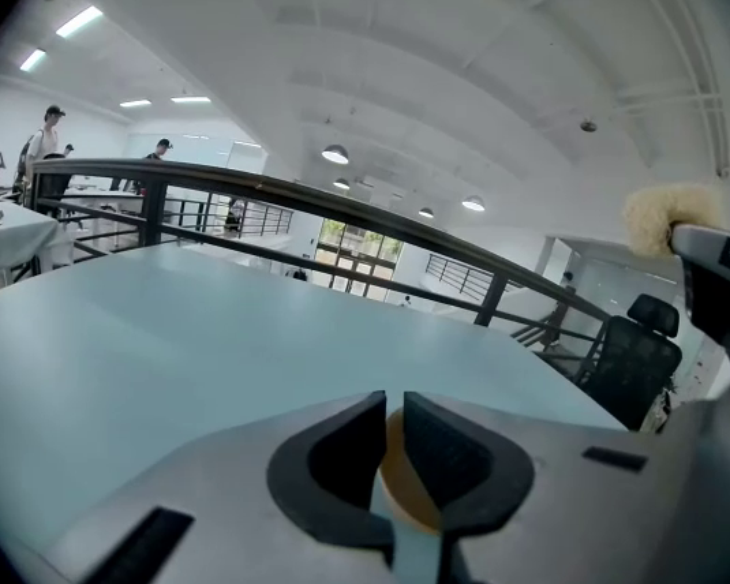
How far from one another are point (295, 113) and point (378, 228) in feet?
18.849

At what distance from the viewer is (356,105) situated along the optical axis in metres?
3.600

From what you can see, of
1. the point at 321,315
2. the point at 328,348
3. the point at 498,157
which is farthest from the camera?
the point at 498,157

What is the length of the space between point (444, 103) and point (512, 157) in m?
1.945

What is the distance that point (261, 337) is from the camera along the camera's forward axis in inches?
12.80

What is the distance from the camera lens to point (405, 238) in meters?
0.703

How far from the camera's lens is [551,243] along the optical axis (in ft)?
11.347

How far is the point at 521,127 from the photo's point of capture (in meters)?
2.475

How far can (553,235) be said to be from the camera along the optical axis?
327.9 cm

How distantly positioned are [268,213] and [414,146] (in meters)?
4.457

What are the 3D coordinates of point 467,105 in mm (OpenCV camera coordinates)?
(1697, -3330, 2628)

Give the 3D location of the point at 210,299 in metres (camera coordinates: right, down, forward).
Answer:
(-0.317, 0.015, 0.381)

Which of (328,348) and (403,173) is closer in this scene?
(328,348)

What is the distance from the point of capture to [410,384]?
31.5 centimetres

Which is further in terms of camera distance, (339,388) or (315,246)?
(315,246)

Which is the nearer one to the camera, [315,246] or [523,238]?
[523,238]

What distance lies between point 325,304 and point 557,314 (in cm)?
416.1

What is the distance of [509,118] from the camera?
2429 millimetres

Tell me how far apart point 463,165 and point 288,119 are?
4522 millimetres

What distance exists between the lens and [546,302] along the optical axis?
9.500 feet

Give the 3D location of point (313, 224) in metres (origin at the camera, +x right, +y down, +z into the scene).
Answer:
(-2.083, -2.666, 7.976)

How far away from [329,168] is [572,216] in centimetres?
707.5

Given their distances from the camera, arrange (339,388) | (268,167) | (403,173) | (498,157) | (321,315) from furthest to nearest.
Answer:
(403,173), (268,167), (498,157), (321,315), (339,388)
